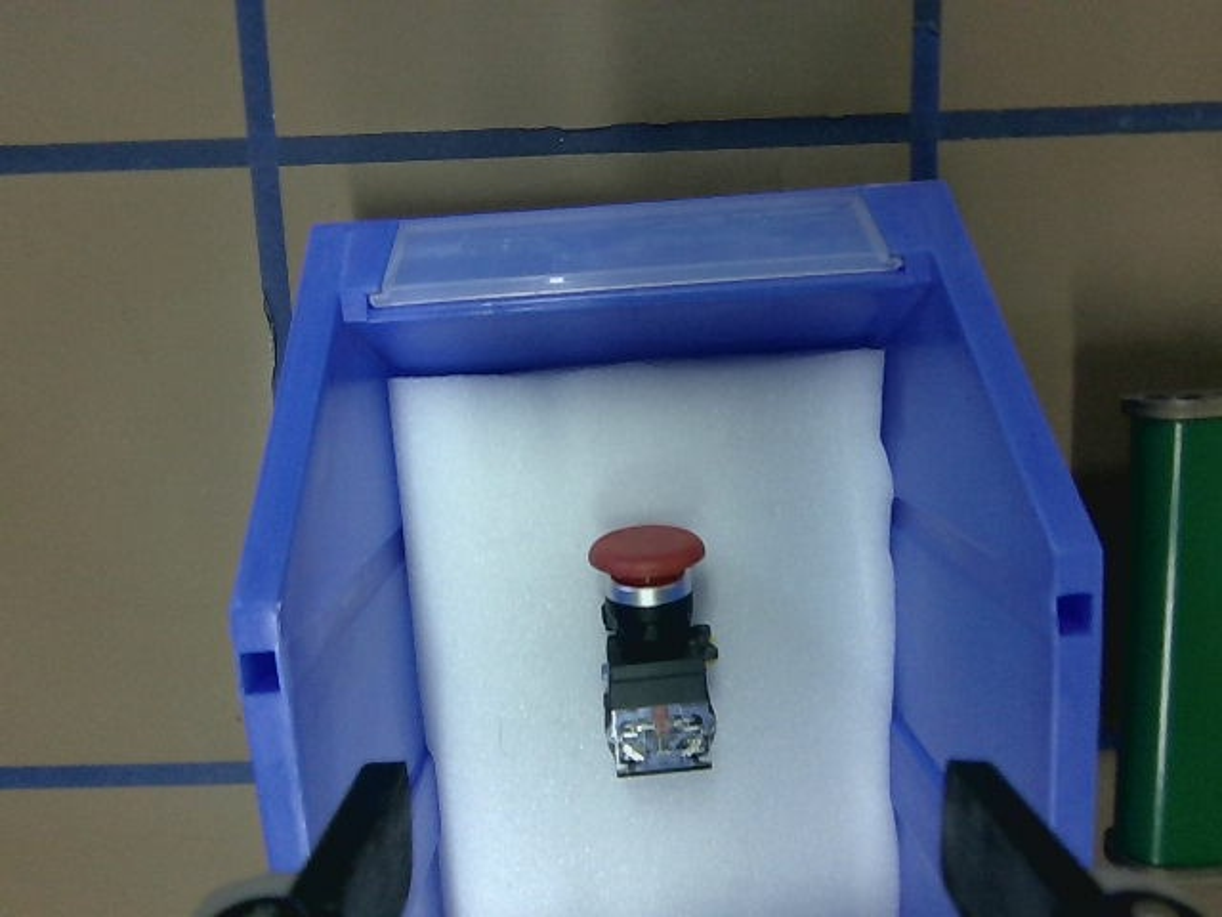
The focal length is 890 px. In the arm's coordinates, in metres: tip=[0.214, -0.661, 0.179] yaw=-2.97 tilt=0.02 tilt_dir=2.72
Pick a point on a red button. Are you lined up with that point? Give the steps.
Red button: pixel (642, 554)
Spot straight below the gripper: (652, 597)
Offset right in the picture ≈ -0.003 m
Offset up in the picture ≈ 0.015 m
Picture right, in the arm's axes = (cos(yaw), sin(yaw)) = (cos(-2.97), sin(-2.97)) = (-0.985, -0.171)
Picture up, in the arm's axes = (-sin(yaw), cos(yaw)) = (0.171, -0.985)
Move = offset right × picture right + offset up × picture up = -0.003 × (-0.985, -0.171) + 0.015 × (0.171, -0.985) = (0.006, -0.014) m
New position = tip + move = (0.214, -0.661) + (0.006, -0.014) = (0.220, -0.675) m
Length of the move = √(0.006² + (-0.014)²) = 0.015 m
Lined up (within 0.02 m)? 0.015 < 0.02, so yes
